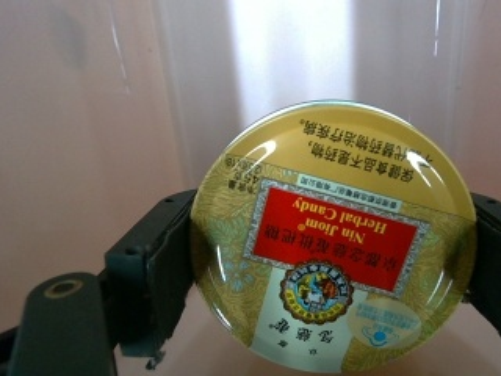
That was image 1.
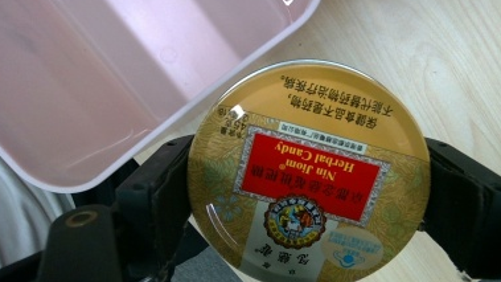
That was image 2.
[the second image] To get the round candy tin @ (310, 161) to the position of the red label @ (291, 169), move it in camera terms 0.004m to the left, 0.002m down and 0.001m forward.
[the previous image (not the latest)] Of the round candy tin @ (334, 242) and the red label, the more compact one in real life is the red label.
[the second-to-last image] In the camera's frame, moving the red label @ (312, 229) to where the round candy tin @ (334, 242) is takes 0.005m to the right, 0.003m down and 0.000m forward.
